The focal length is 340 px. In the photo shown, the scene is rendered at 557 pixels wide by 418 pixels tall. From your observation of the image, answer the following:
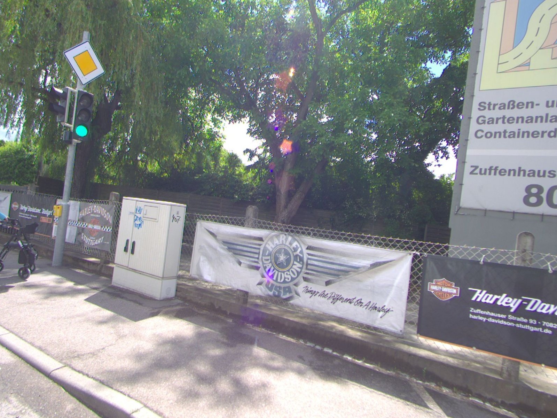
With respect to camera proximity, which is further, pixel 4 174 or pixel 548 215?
pixel 4 174

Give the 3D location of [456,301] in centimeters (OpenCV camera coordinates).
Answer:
(169, 85, 332)

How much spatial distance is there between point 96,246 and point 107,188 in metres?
13.6

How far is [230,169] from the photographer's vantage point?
777 inches

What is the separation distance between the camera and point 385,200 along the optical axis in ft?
52.3

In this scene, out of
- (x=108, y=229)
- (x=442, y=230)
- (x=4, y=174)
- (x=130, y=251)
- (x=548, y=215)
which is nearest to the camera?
(x=130, y=251)

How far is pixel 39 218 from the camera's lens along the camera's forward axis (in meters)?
7.26

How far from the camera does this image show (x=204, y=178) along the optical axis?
16603 millimetres

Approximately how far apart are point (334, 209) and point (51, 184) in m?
14.3

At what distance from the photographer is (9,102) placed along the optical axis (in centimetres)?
1375

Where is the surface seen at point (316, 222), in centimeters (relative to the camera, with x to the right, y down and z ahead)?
(172, 60, 1561)

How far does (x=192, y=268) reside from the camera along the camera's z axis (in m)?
7.81

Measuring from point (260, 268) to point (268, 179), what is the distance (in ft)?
37.2

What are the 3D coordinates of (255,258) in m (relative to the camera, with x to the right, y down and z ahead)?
(-0.30, 0.62, 4.44)

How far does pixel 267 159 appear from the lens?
17368mm

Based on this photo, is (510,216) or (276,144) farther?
(276,144)

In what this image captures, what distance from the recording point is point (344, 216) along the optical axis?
50.3ft

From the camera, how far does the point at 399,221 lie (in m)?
14.6

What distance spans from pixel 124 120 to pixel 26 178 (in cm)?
1612

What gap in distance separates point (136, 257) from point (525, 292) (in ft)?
15.5

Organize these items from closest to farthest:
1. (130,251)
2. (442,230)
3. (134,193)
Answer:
(130,251) < (442,230) < (134,193)

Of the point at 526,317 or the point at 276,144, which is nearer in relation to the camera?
the point at 526,317

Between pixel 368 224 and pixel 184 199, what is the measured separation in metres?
8.95
